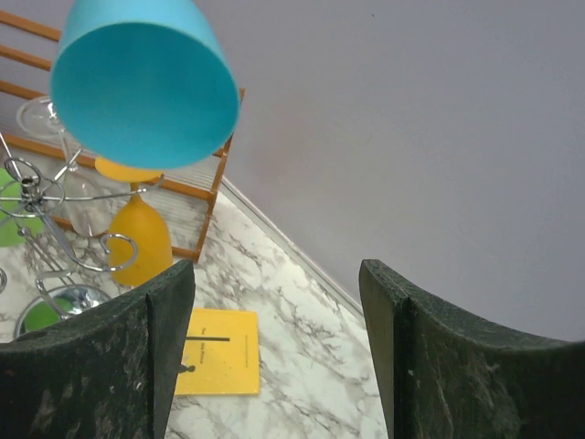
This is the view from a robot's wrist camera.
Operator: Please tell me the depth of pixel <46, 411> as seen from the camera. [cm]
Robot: 6 cm
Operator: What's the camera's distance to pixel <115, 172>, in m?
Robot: 0.39 m
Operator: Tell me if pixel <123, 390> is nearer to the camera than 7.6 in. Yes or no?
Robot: yes
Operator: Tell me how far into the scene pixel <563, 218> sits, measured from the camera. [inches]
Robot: 19 in
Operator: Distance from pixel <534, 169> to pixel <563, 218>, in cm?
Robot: 8 cm
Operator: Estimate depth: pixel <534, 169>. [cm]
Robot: 48 cm
